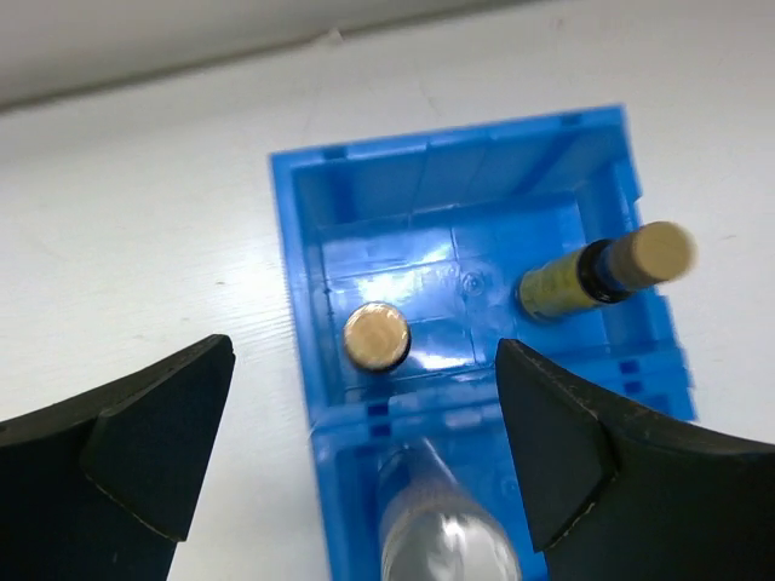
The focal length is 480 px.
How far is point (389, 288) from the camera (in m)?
0.364
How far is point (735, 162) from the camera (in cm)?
38.7
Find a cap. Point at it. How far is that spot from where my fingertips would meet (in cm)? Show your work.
Where the fingertips would meet: pixel (361, 348), depth ≈ 14.9 cm
Cap: pixel (375, 329), depth ≈ 20.5 cm
Ahead = object depth − fingertip depth = 20.5 − 14.9 = 5.6 cm
Right of the fingertips ≈ 0.4 cm
Down from the fingertips ≈ -0.2 cm
Distance = √(ahead² + right² + down²) = √(5.6² + 0.4² + (-0.2)²) = 5.6 cm
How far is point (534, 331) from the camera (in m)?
0.361
